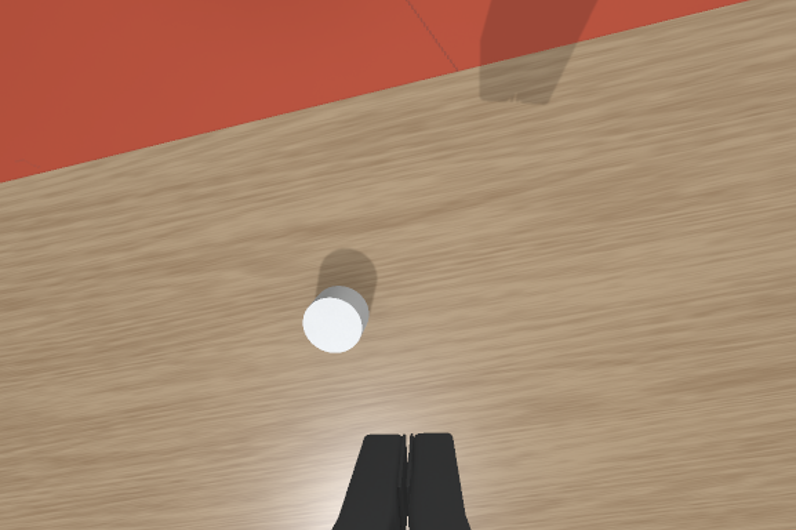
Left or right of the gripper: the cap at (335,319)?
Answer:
left
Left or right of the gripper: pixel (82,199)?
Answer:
left
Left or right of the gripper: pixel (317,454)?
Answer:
left
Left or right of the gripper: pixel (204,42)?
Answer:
left
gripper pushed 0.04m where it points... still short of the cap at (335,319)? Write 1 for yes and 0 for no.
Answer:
1
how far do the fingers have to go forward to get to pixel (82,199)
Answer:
91mm
